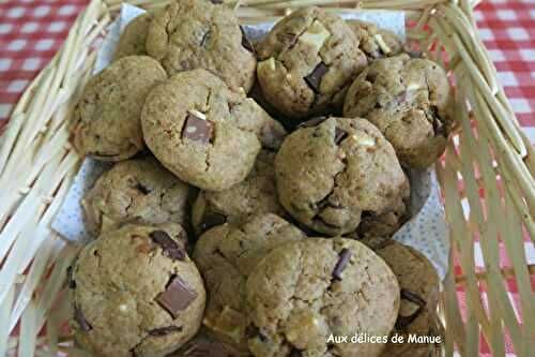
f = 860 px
**Question:** In this image, is the cookie at [207, 130] narrower than 2 in? (Y/N)
**Answer:** N

**Question:** Camera-to-white paper liner range? Roughly is fine.
**Answer:** 18 in

